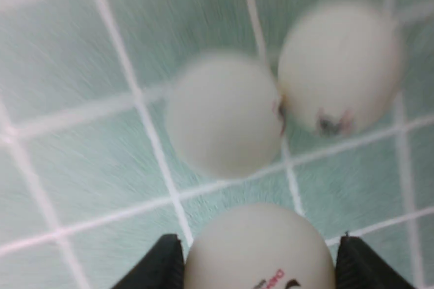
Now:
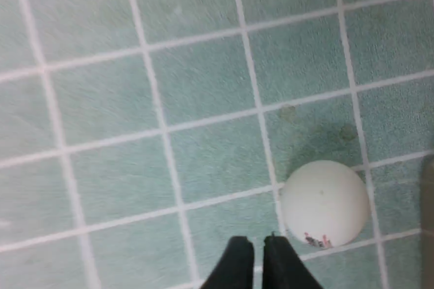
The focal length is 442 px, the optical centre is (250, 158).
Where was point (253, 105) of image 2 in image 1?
out of view
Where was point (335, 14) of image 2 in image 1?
out of view
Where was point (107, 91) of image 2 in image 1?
out of view
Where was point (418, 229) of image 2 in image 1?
out of view
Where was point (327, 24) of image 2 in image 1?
out of view
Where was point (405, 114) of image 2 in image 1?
out of view
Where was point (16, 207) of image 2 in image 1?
out of view
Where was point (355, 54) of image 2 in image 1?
out of view
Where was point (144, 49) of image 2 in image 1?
out of view
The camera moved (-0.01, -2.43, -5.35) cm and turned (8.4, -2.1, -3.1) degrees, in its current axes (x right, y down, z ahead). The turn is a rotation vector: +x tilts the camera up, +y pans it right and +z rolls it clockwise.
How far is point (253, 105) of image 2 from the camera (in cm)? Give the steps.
Match in image 1: out of view, so can't triangulate
Estimated depth ≈ 21.1 cm
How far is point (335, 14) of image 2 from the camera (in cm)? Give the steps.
Match in image 1: out of view, so can't triangulate
Estimated depth ≈ 21.2 cm
